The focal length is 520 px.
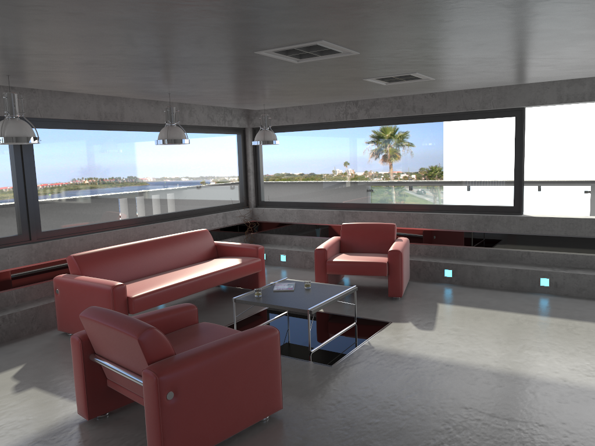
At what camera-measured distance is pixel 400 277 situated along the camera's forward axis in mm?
6627

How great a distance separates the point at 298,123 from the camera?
898cm

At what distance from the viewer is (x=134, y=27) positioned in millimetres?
2894

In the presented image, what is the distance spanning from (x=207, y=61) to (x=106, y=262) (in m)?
3.09

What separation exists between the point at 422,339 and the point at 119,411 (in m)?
2.95

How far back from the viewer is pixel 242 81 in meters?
5.06

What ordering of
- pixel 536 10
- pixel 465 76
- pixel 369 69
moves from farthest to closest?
pixel 465 76, pixel 369 69, pixel 536 10

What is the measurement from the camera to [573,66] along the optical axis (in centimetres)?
483

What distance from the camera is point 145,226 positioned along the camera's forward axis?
756 centimetres

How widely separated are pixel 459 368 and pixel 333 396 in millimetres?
1217

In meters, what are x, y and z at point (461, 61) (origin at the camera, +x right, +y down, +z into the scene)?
(1.39, -1.37, 4.37)

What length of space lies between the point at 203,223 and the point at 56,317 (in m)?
3.04

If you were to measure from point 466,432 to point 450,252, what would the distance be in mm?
4553

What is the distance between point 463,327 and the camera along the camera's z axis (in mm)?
5550

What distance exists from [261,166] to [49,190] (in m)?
4.10

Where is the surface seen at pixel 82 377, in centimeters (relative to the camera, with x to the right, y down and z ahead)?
(-154, 111, 370)

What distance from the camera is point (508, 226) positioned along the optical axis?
7.28m

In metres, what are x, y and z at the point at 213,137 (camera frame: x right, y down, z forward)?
(-1.46, -1.49, 8.94)

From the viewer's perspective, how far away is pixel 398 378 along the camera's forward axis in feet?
14.3

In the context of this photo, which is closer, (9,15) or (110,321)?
(9,15)

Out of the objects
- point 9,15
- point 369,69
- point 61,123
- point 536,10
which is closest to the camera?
point 9,15

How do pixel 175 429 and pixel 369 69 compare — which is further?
pixel 369 69

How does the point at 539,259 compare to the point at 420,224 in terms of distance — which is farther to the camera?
the point at 420,224
